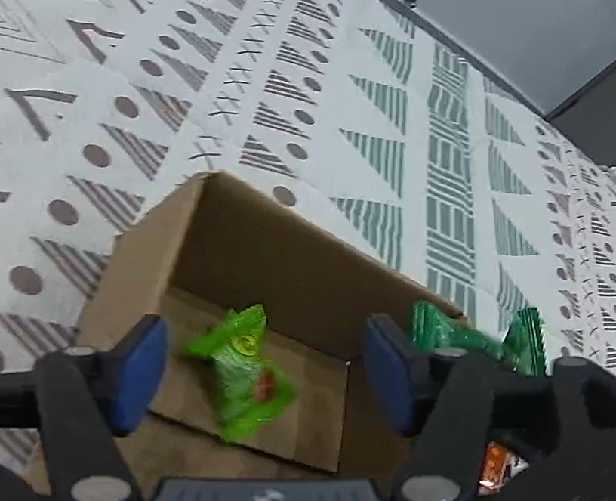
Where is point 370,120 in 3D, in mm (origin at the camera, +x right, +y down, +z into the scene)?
(56, -114, 488)

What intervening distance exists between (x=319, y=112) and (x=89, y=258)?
0.798 feet

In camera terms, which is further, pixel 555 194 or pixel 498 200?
pixel 555 194

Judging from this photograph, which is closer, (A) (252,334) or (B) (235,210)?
(B) (235,210)

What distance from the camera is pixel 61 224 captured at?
0.274 metres

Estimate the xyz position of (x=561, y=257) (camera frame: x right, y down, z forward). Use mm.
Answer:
(271, 12, 559)

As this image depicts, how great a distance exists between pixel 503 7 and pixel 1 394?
1.692 meters

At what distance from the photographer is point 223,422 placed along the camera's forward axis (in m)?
0.265

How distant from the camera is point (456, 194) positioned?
1.654 ft

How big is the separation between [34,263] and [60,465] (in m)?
0.218

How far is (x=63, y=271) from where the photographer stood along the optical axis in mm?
263

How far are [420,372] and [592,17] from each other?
1.720 metres

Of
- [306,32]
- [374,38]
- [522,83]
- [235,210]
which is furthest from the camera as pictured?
[522,83]

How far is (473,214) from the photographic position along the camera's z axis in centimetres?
50.3

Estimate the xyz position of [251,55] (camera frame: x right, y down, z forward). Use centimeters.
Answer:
(-4.5, -15.9, 43.8)

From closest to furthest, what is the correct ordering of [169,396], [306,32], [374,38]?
[169,396] < [306,32] < [374,38]

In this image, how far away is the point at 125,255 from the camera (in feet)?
0.762

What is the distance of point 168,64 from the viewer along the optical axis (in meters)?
0.377

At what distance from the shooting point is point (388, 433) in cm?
27.6

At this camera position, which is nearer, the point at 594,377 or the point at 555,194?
the point at 594,377

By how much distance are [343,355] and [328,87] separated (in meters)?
0.256

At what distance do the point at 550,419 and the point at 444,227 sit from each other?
398 mm

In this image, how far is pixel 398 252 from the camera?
421 mm
